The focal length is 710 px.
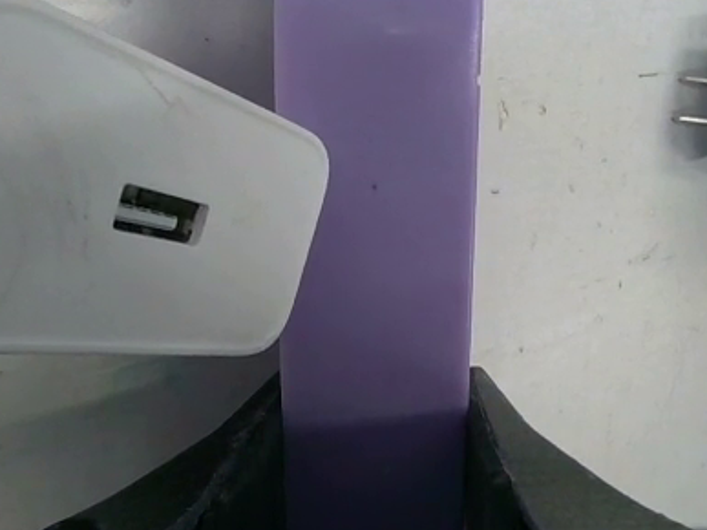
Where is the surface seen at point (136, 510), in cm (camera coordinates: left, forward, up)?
(2.4, 8.1, -2.7)

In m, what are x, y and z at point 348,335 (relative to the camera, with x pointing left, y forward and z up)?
(0.001, 0.113, -0.011)

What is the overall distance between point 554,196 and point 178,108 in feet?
0.476

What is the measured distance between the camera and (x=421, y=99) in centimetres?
10.7

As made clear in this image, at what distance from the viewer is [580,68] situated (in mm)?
196

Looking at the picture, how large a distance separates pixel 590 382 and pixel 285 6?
16.6cm

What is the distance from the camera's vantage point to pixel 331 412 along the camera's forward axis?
0.379 feet

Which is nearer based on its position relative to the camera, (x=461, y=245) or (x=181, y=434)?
(x=461, y=245)

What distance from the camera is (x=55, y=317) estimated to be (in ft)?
0.233

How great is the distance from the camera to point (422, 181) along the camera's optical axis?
109 mm

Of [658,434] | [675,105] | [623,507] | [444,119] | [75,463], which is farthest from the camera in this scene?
[658,434]

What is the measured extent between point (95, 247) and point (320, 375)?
0.051m

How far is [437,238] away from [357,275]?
0.014m

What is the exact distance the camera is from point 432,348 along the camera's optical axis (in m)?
0.114

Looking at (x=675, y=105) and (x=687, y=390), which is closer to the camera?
(x=675, y=105)

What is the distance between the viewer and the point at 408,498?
118 mm

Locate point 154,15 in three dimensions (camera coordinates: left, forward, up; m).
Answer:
(0.036, 0.134, 0.046)

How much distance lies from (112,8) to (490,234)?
106 millimetres

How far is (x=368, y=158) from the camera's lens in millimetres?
108

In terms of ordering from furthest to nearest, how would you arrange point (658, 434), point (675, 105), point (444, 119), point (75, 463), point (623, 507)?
point (658, 434)
point (675, 105)
point (75, 463)
point (444, 119)
point (623, 507)

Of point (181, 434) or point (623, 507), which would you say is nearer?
point (623, 507)

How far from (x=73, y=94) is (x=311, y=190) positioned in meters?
0.035

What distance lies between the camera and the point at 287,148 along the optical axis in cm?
9.0
